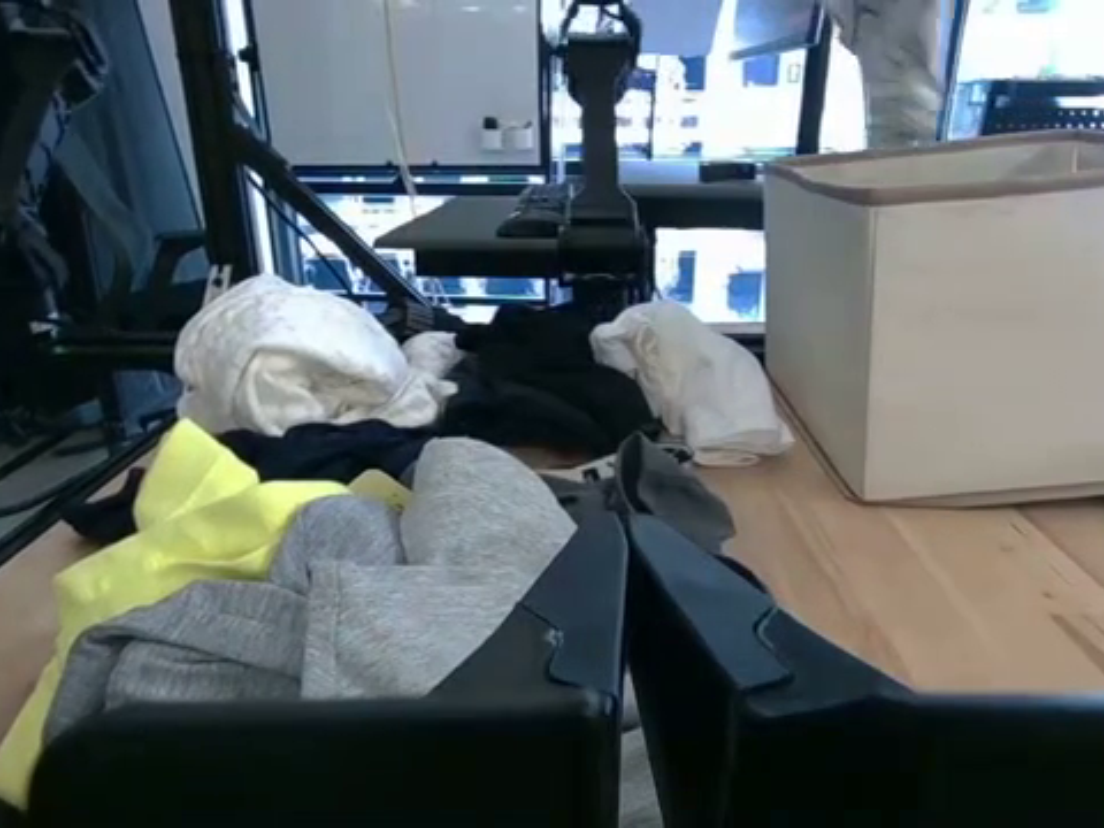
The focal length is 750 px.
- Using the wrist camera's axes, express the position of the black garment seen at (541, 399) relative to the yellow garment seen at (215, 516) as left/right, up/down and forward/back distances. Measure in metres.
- 0.103 meters to the right, 0.047 meters up and 0.287 meters forward
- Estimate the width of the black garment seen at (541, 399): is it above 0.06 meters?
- yes
